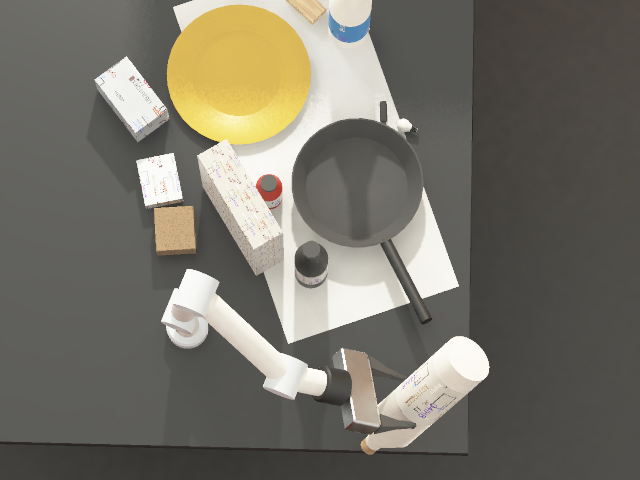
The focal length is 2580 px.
> how far between the surface at [261, 29] and the surface at [2, 134]
Measure in meters.
0.51
> how far between the bottle at [430, 392] and the box at [159, 180]
Measure in meters.
0.67
> how far between the surface at [360, 210] and the surface at [404, 460]
Measure in meters.
0.86
> how far between the surface at [220, 182] and the surface at [258, 222]
Measure in meters.
0.10
> Seen from the camera, which is farther off, the bottle at [430, 392] or the surface at [404, 460]?
surface at [404, 460]
> Could you estimate how far the surface at [220, 182] is from the camera, in meters?
4.44
> Work out how far the box at [159, 180] is from the camera's viewpoint. Measure in meters.
4.68
> How much distance separates the camera from the surface at [2, 134], in meters?
4.73
